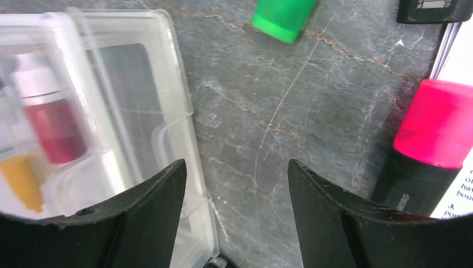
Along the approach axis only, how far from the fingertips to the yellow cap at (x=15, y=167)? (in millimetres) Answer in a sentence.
Only counting the approach direction, the yellow cap at (x=15, y=167) is forward of the fingertip plane by 36 millimetres.

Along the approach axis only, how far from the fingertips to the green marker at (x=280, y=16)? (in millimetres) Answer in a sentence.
Only counting the approach direction, the green marker at (x=280, y=16) is forward of the fingertip plane by 40 millimetres.

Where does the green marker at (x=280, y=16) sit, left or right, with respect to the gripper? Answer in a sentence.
Aligning the TCP with the green marker at (x=280, y=16) requires a shift to the right.

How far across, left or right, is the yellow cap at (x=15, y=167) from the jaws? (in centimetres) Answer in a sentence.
Centering the tool tip on the yellow cap at (x=15, y=167) calls for a sideways translation of 20.2 centimetres left.

